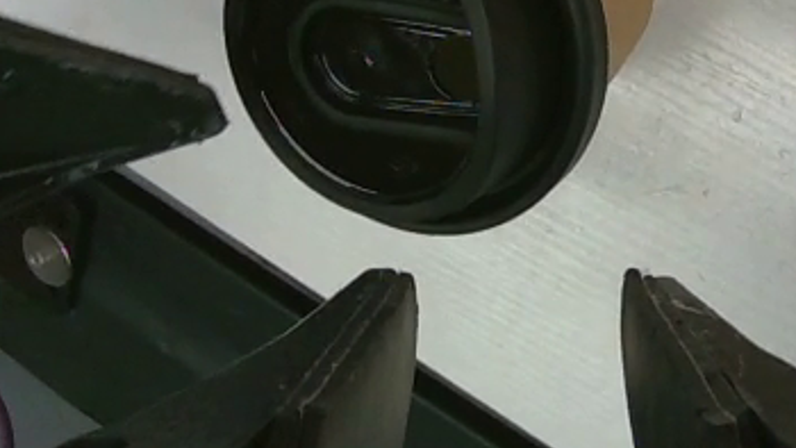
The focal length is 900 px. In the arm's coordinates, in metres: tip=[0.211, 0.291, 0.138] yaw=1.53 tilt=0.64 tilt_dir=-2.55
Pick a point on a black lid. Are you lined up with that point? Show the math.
Black lid: pixel (417, 23)
Going straight down, the gripper lands at: (582, 163)
Gap right in the image ≈ -0.031 m
Gap up in the image ≈ 0.029 m
Image right, in the arm's axes = (cos(yaw), sin(yaw)) = (cos(1.53), sin(1.53)) = (0.041, 0.999)
Image up, in the arm's axes = (-sin(yaw), cos(yaw)) = (-0.999, 0.041)
Move = gap right × image right + gap up × image up = -0.031 × (0.041, 0.999) + 0.029 × (-0.999, 0.041) = (-0.030, -0.030) m
New position = tip + move = (0.211, 0.291) + (-0.030, -0.030) = (0.181, 0.261) m
Length of the move = √((-0.030)² + (-0.030)²) = 0.042 m
Lined up (within 0.02 m)? 0.042 ≥ 0.02, so no
